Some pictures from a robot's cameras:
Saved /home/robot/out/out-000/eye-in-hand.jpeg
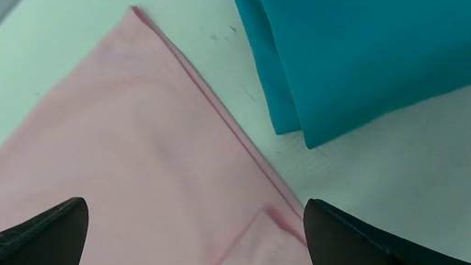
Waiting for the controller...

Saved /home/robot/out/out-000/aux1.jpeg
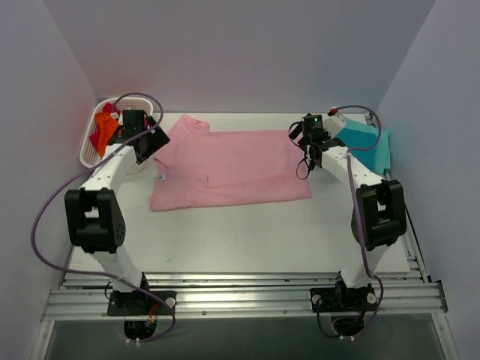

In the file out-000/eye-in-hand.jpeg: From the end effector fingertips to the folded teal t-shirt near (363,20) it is 144 millimetres.
